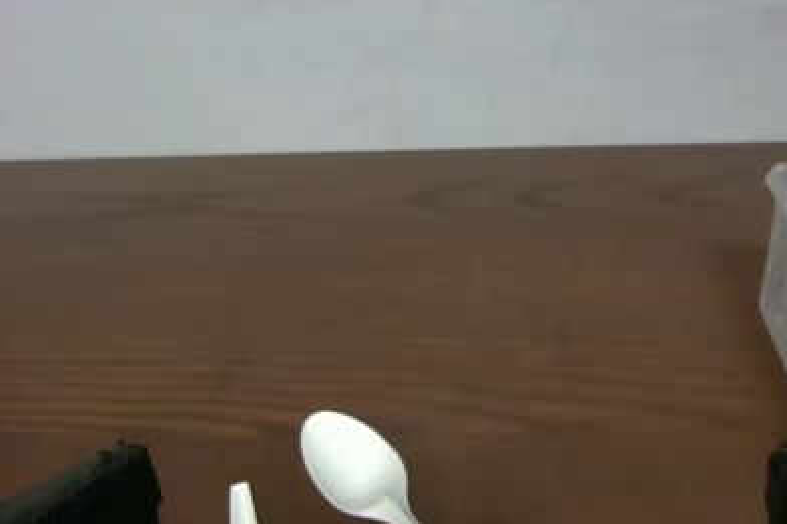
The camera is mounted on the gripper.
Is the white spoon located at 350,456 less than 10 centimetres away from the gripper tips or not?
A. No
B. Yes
A
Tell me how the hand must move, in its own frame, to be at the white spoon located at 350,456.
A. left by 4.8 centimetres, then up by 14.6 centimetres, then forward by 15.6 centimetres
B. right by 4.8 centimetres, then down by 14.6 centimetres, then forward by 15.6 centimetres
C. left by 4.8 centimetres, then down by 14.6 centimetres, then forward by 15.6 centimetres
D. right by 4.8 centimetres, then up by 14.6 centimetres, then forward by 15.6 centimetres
C
